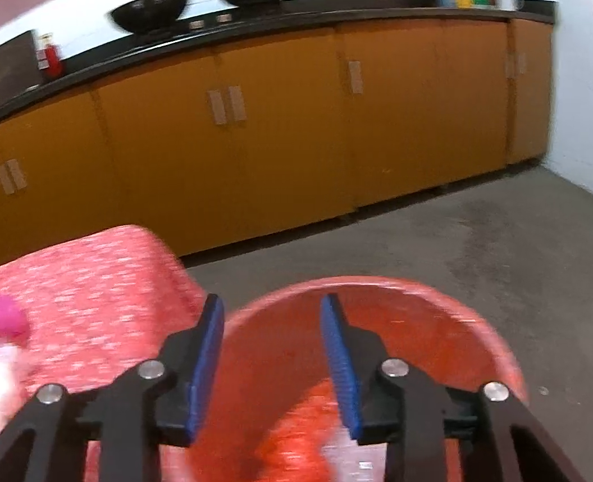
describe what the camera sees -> Two gripper fingers with blue pads reach over a round red container holding crinkly items, next to a red patterned cloth, with brown cabinets and a grey floor behind.
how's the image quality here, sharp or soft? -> It's a bit soft and blurry overall, though still readable.
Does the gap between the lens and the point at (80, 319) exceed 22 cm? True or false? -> True.
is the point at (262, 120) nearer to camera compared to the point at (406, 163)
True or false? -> True.
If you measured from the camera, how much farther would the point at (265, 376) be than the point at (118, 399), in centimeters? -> Around 28.2 cm deeper.
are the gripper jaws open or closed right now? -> Open
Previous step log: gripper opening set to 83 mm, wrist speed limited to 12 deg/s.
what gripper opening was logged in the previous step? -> The gripper opening was set to 83 mm.
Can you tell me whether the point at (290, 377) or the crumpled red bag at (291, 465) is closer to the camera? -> Should be the crumpled red bag at (291, 465).
